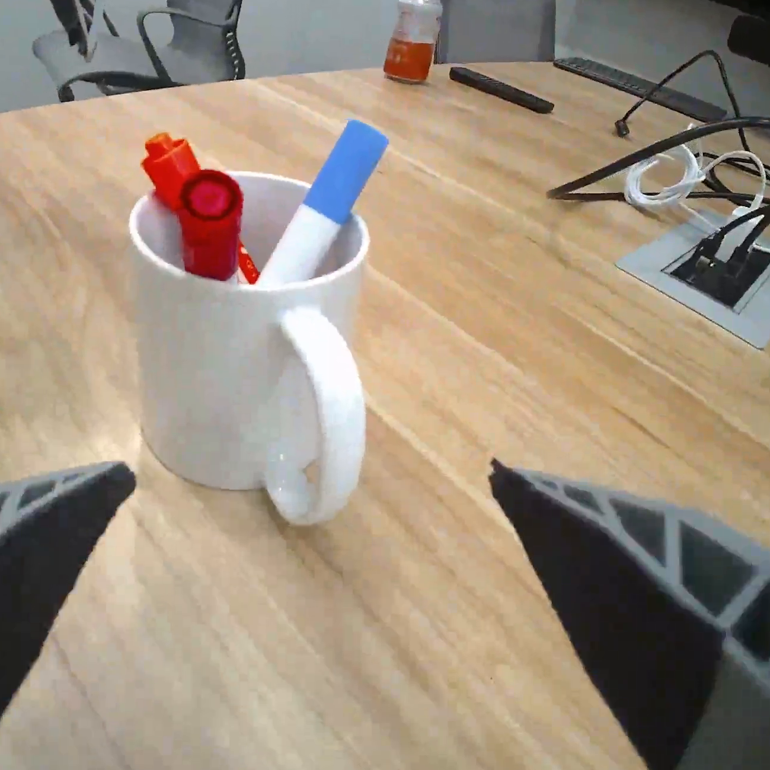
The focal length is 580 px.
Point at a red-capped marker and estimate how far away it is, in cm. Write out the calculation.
Position in the image: (211, 195)
Edges: (179, 222), (240, 227)
Span in pixels = √((240 - 179)² + (227 - 222)²) = 61 px
Real span ≈ 1.8 cm
Depth = focal length · real span / span in pixels = 580 · 1.8 / 61 = 17.1 cm
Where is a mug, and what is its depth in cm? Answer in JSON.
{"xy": [248, 371], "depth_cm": 18.1}
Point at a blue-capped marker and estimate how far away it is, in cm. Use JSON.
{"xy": [348, 166], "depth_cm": 20.1}
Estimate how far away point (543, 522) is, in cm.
9.3
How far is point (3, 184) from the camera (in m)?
0.400
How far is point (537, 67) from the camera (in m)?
1.080
